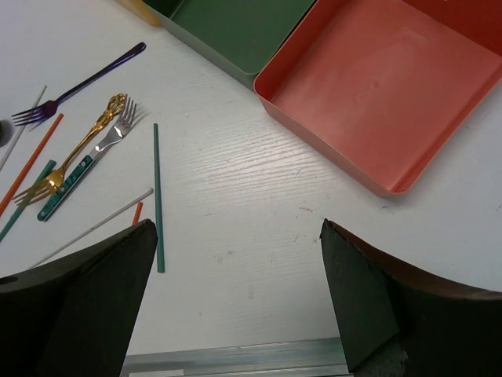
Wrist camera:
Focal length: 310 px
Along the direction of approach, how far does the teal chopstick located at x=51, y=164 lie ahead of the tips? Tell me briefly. Something like 215 millimeters.
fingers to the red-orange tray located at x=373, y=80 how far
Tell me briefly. Close to 281 millimeters.
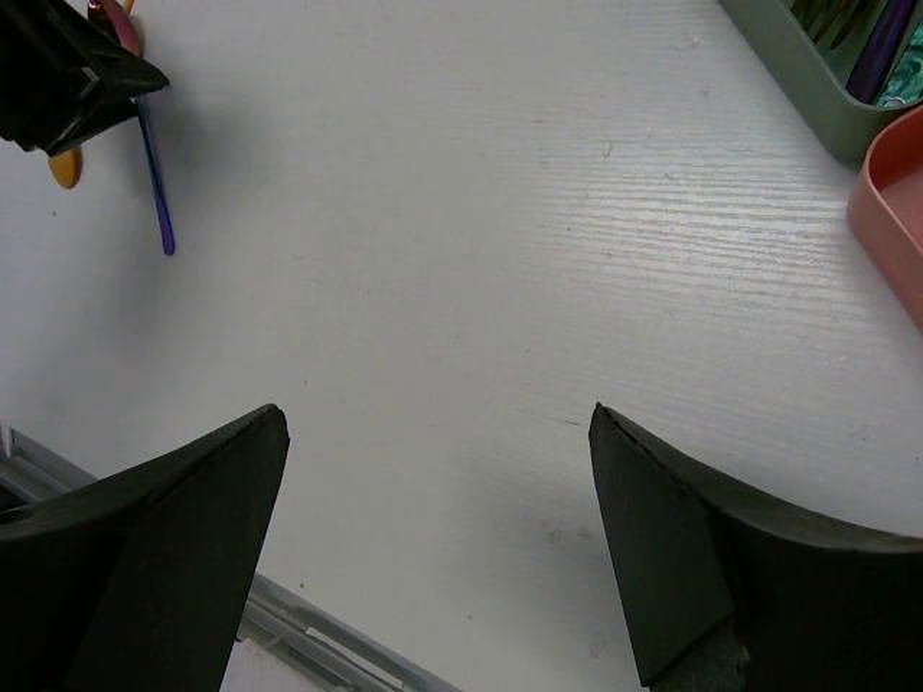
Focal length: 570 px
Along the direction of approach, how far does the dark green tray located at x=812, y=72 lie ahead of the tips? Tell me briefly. Something like 112 millimeters.
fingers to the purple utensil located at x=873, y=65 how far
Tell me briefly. Close to 214 millimeters.
